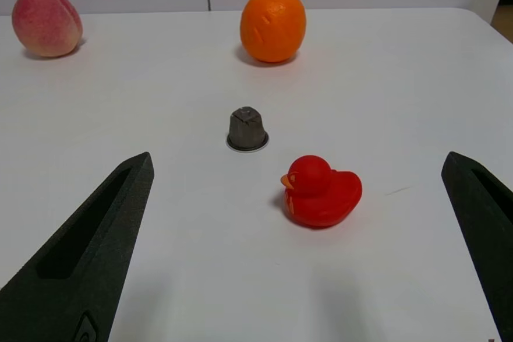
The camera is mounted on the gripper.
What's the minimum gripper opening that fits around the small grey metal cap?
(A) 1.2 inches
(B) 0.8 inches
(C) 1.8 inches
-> (A) 1.2 inches
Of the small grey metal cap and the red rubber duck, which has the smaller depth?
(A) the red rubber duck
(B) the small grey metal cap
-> (A) the red rubber duck
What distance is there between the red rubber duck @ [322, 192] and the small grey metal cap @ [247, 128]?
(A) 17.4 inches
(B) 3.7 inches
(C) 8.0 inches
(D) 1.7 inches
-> (B) 3.7 inches
